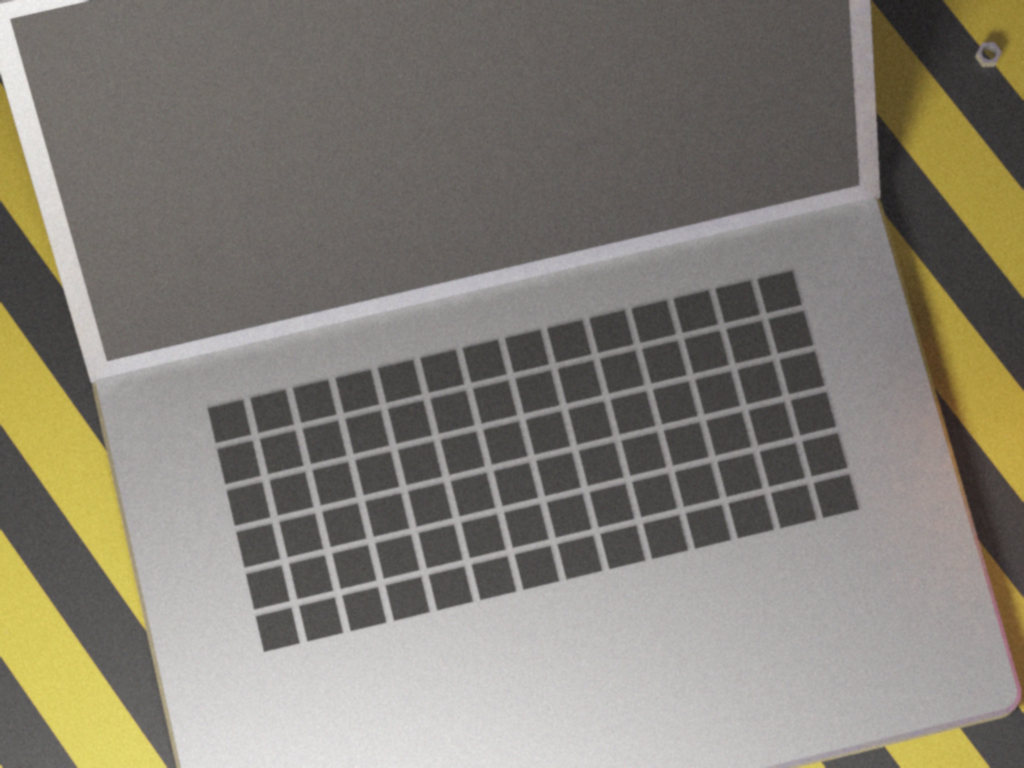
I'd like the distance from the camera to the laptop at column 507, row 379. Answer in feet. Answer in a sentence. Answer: Along the camera's viewing axis, the laptop at column 507, row 379 is 5.2 ft out.
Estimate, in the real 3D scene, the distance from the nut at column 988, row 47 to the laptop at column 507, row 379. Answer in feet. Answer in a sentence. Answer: Taking depth into account, the nut at column 988, row 47 and the laptop at column 507, row 379 are 0.9 ft apart.
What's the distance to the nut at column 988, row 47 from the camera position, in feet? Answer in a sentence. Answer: The camera depth at the nut at column 988, row 47 is 5.4 ft.
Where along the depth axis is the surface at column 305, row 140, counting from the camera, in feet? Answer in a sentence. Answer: The distance from the camera to the surface at column 305, row 140 is 5.0 ft.
